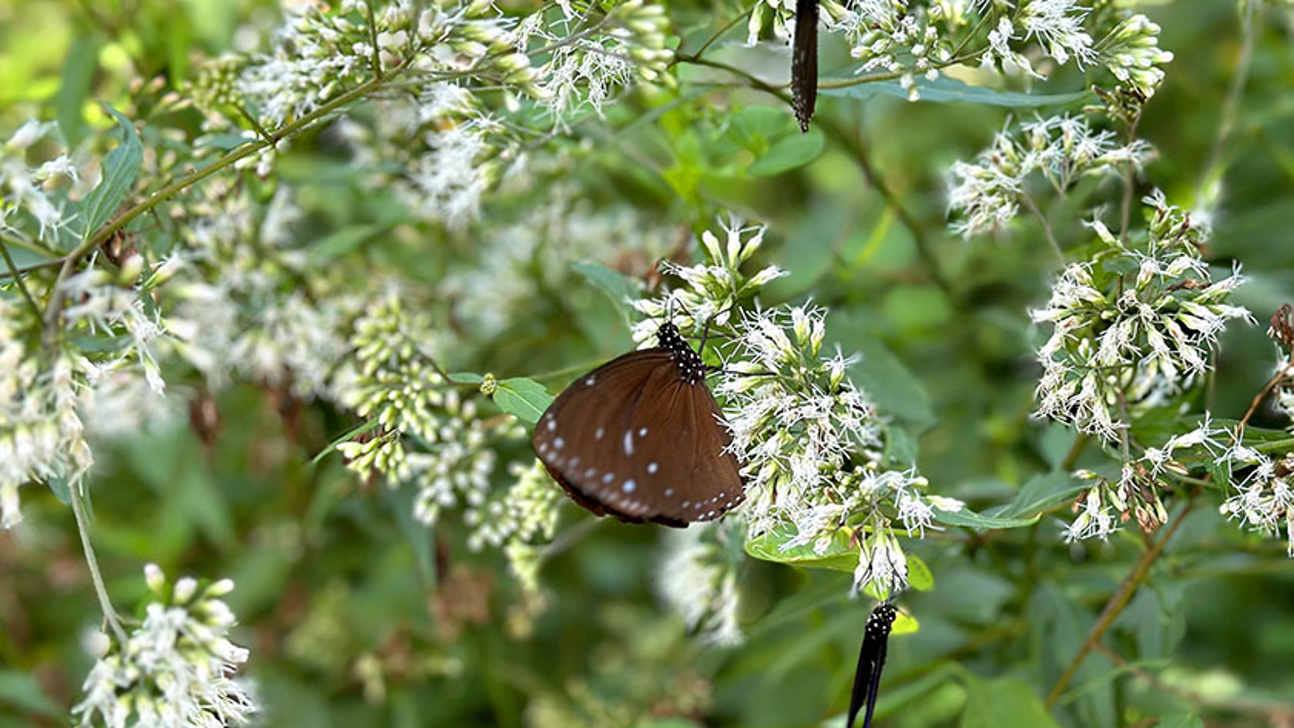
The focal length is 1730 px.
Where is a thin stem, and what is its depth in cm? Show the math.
Position in the image: (222, 165)
Edges: (62, 273), (400, 66)
Apparent span = sqrt((400 - 62)^2 + (273 - 66)^2) = 396 px
Actual span: about 8.4 cm
Distance from the camera = focal length * actual span / apparent span = 1730 * 8.4 / 396 = 36.7 cm
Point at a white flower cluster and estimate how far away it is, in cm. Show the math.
Position in the image: (797, 422)
Edges: (702, 240), (899, 588)
Apparent span = sqrt((899 - 702)^2 + (588 - 240)^2) = 400 px
Actual span: about 8.6 cm
Distance from the camera = focal length * actual span / apparent span = 1730 * 8.6 / 400 = 37.2 cm
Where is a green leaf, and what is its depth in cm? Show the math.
Position in the image: (959, 93)
Edges: (820, 86), (1091, 99)
Apparent span = sqrt((1091 - 820)^2 + (99 - 86)^2) = 271 px
Actual span: about 6.0 cm
Distance from the camera = focal length * actual span / apparent span = 1730 * 6.0 / 271 = 38.3 cm
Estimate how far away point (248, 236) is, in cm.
47.6
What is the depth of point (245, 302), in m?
0.495
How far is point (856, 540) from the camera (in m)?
0.370
